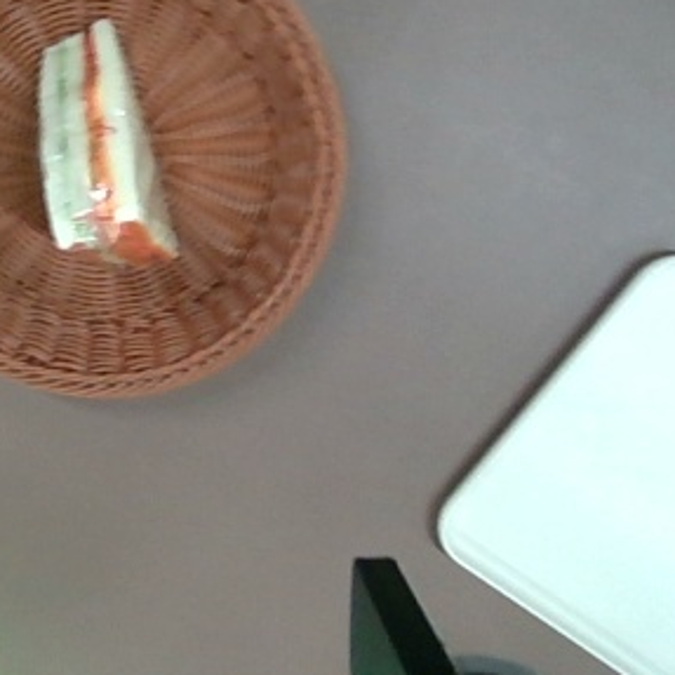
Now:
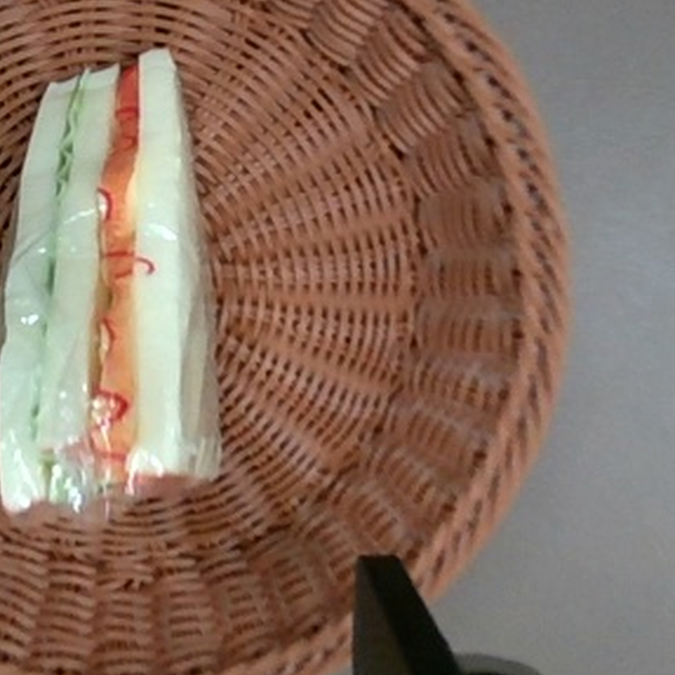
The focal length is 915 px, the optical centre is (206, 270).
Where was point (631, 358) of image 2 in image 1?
[405, 154]
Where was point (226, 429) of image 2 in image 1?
[176, 228]
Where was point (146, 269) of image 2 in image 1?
[112, 131]
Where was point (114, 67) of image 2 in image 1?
[80, 33]
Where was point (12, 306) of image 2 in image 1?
[46, 160]
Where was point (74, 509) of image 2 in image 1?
[93, 245]
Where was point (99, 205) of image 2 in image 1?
[83, 105]
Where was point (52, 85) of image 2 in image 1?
[48, 48]
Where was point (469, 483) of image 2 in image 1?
[306, 228]
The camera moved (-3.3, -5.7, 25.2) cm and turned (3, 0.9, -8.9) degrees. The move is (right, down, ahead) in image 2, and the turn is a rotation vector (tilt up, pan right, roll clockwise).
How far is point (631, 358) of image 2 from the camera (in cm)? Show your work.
Same point in image 1: (405, 154)
Lens distortion: small
Corrected for the turn = (405, 154) rotated by (-3, -0.9, 8.9) degrees = (401, 233)
Shift in x = 401 - 631 = -230 px
Pixels from centre = 401 - 206 = 195 px
Depth = (focal length * move right - pixels from centre * move ahead) / shift = (915 * (-3.3) - 195 * 25.2) / (-230) = (-3019.5 - 4914) / (-230) = -7933.5 / (-230) = 34.5 cm
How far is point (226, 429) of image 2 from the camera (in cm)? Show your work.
Same point in image 1: (176, 228)
Lens distortion: small
Corrected for the turn = (176, 228) rotated by (-3, -0.9, 8.9) degrees = (165, 270)
Shift in y = 270 - 429 = -159 px
Pixels from centre = 270 - 270 = 0 px
Depth = (focal length * move down - pixels from centre * move ahead) / shift = (915 * (-5.7) - 0 * 25.2) / (-159) = (-5215.5 - 0) / (-159) = -5215.5 / (-159) = 32.8 cm
